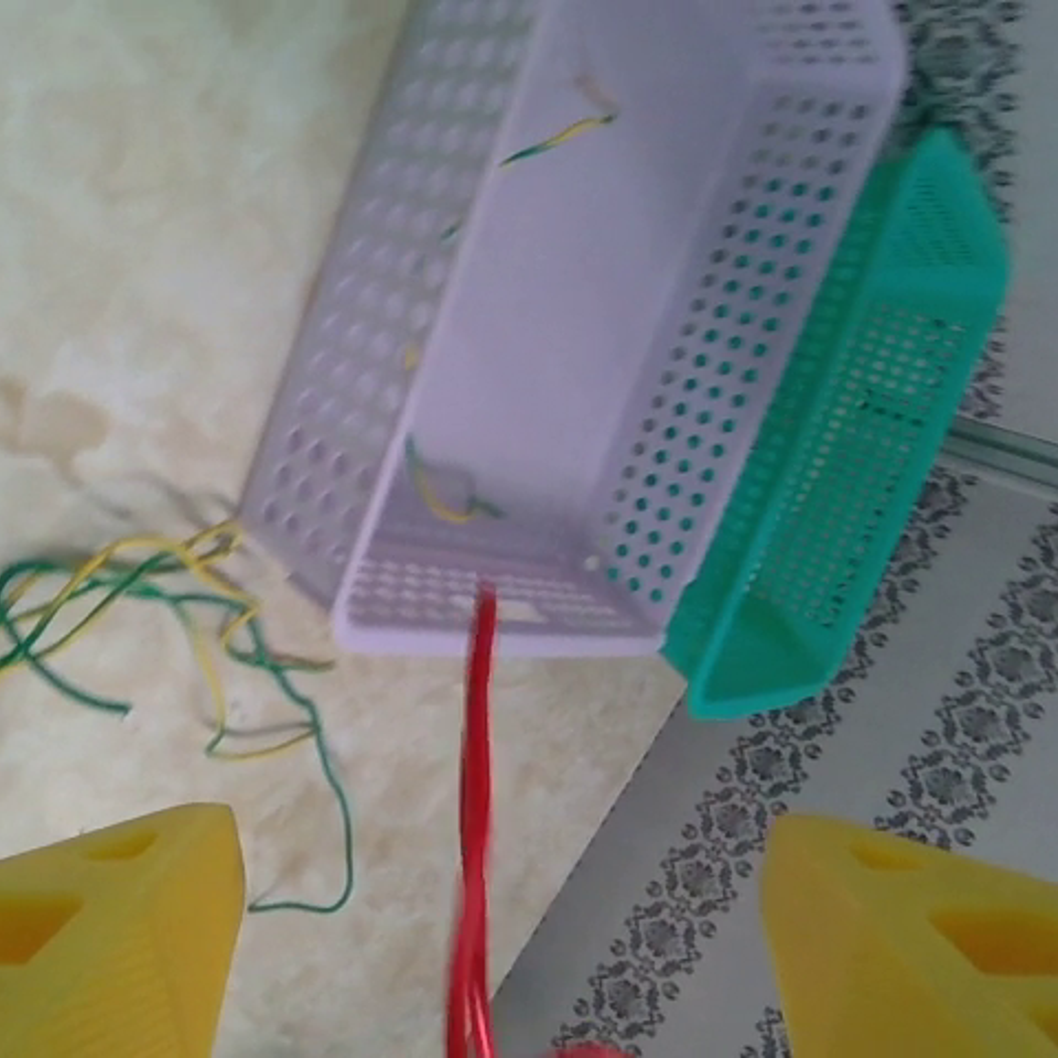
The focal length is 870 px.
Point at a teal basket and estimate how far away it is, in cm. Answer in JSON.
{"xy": [904, 307], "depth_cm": 66.5}
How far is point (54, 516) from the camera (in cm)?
29.6
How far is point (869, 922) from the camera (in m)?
0.07
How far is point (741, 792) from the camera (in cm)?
77.8
